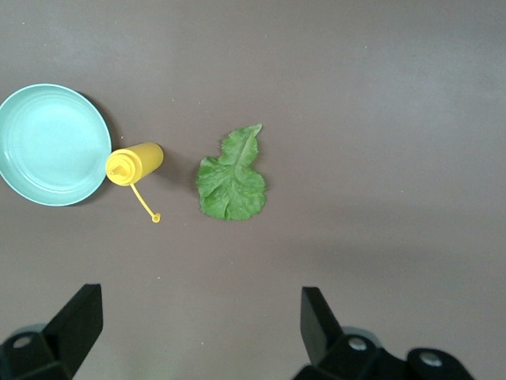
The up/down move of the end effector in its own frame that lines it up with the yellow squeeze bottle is 0.037 m up.
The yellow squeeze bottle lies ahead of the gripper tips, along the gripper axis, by 0.260 m.
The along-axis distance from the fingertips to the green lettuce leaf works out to 0.405 m.
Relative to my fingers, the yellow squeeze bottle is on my left.
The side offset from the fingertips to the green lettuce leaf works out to 0.022 m to the right.
